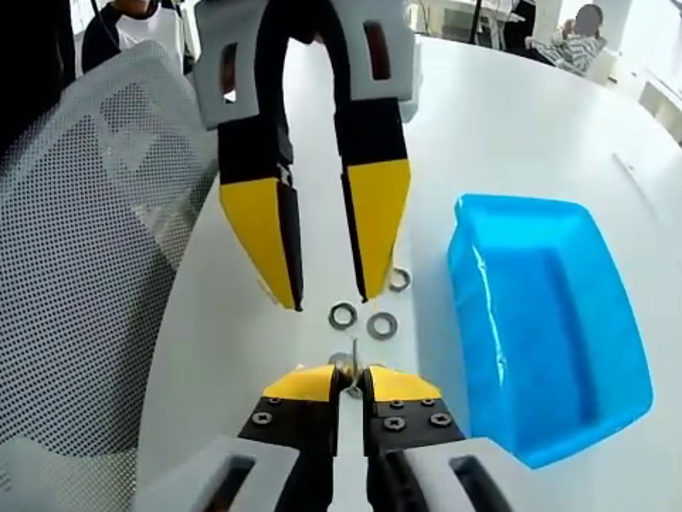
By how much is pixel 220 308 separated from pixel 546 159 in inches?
15.22

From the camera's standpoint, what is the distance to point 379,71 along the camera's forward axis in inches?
3.41

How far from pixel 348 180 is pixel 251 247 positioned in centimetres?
3.8

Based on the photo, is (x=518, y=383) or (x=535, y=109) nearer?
(x=518, y=383)

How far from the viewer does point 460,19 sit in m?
1.861

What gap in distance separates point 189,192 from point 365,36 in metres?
0.243

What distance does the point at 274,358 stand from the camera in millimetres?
178

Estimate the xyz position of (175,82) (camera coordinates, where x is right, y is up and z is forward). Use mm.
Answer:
(-174, 173, 235)

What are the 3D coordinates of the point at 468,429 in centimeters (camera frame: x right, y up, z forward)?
(7.5, -10.6, 14.7)

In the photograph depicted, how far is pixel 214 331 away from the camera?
0.187 metres

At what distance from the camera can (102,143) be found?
182mm

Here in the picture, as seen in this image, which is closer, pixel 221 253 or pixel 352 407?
pixel 352 407

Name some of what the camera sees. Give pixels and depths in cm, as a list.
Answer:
- tabletop (523,128): 33.4 cm

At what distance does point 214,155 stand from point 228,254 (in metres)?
0.140

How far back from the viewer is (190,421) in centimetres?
15.0

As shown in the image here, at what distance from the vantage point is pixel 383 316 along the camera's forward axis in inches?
7.60

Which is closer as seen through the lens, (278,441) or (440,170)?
(278,441)

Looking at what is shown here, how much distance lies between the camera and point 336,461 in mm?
141
